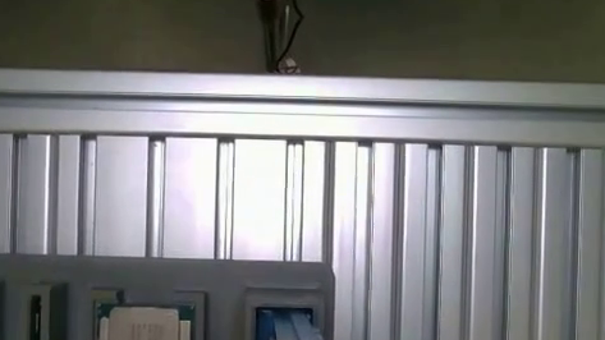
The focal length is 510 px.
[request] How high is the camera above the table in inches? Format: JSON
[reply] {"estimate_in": 11.3}
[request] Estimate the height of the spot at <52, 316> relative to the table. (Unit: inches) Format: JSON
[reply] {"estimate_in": 0.8}
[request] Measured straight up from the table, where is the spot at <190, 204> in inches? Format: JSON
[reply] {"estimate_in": 0.0}
